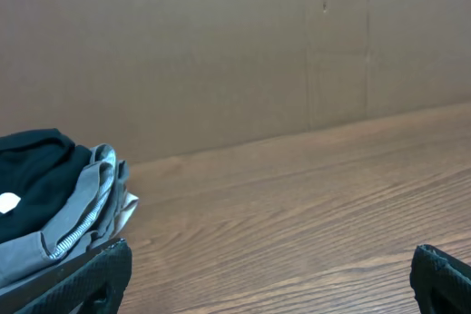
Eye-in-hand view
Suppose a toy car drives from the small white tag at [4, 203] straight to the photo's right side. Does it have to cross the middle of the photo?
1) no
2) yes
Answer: 2
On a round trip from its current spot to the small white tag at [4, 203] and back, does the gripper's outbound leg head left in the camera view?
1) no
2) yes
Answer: 2
